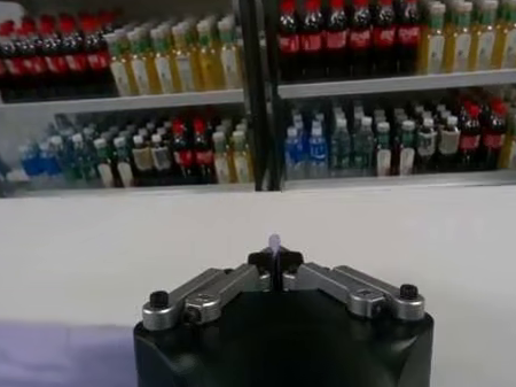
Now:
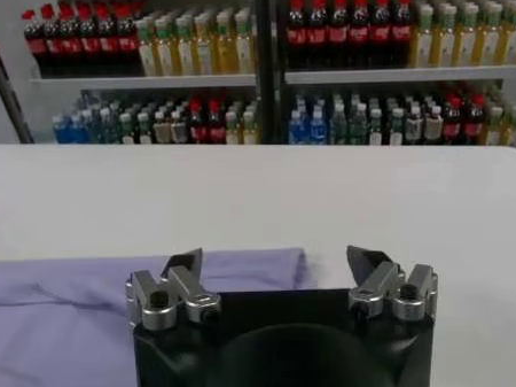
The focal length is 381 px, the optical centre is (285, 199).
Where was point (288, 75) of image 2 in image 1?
[281, 88]
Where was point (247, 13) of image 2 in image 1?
[231, 20]
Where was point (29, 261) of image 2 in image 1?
out of view
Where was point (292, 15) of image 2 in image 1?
[284, 20]
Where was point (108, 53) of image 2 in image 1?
[76, 72]
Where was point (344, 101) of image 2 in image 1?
[346, 115]
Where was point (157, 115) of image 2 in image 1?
[136, 139]
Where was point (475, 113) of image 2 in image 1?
[496, 122]
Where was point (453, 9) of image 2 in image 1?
[469, 5]
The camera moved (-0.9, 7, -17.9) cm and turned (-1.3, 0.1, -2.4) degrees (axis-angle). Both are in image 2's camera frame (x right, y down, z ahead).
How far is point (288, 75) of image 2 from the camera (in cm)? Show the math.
Same point in image 1: (281, 88)
Lens distortion: small
Without the rotation = (281, 88) rotated by (1.3, -0.1, 2.4) degrees = (285, 78)
Disparity in x = 285 − 288 = -3 px, too small to triangulate
Estimated depth ≈ 134.8 cm
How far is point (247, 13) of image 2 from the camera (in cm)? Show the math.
Same point in image 1: (231, 20)
Lens distortion: small
Without the rotation = (231, 20) rotated by (1.3, -0.1, 2.4) degrees = (238, 7)
Disparity in x = 238 − 247 = -9 px, too small to triangulate
Estimated depth ≈ 133.8 cm
